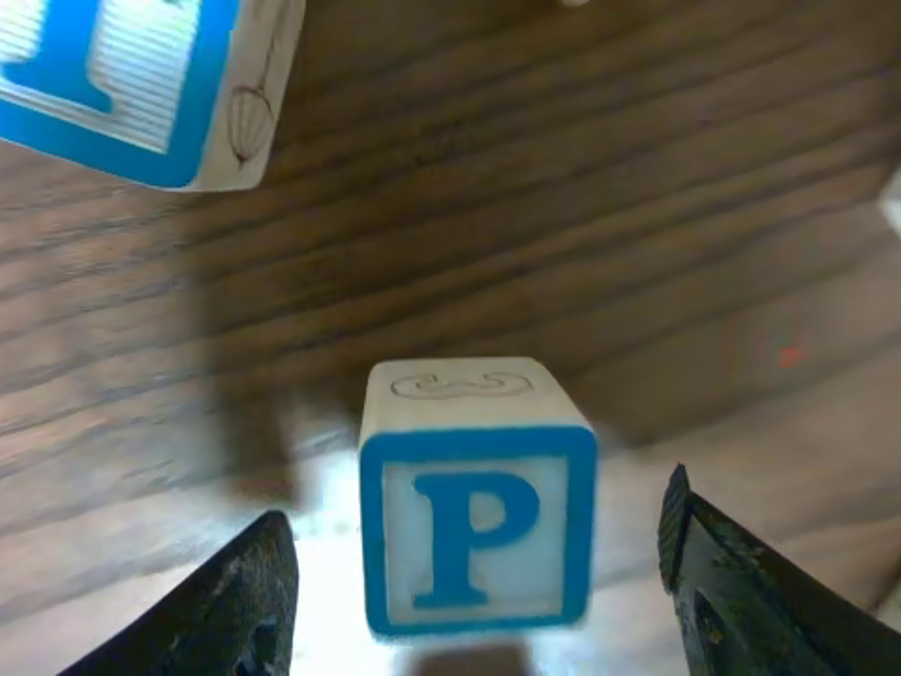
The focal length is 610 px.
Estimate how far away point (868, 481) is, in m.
0.116
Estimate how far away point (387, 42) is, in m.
0.089
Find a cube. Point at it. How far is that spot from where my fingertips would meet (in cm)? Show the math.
Where the fingertips would meet: pixel (465, 558), depth ≈ 9.5 cm
Cube: pixel (479, 447), depth ≈ 7.3 cm
Forward = object depth - fingertip depth = 7.3 - 9.5 = -2.2 cm
Right of the fingertips ≈ 0.2 cm
Down from the fingertips ≈ -2.1 cm
Straight-line distance = √(forward² + right² + down²) = √((-2.2)² + 0.2² + (-2.1)²) = 3.0 cm
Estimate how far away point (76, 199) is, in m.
0.090
